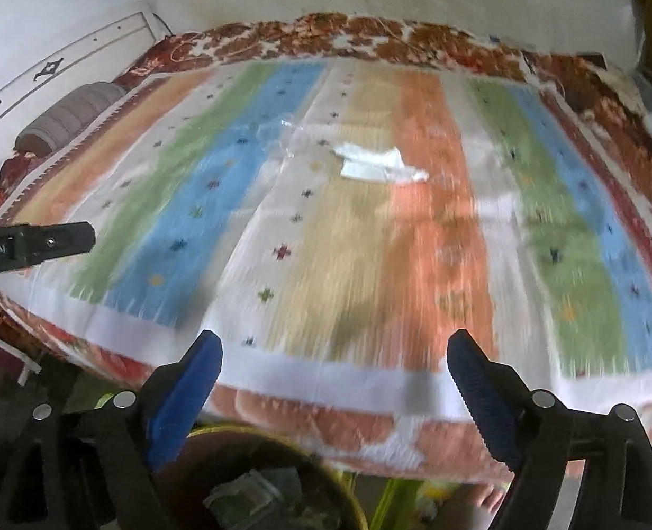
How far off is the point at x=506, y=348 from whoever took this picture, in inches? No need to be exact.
11 inches.
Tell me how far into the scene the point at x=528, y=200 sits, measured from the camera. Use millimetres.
405 millimetres.
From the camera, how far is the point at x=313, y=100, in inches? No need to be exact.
24 inches.
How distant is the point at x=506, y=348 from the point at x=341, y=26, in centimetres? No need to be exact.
116 centimetres.
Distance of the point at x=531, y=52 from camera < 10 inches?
No.
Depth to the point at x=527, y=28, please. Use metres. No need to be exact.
0.77 metres.
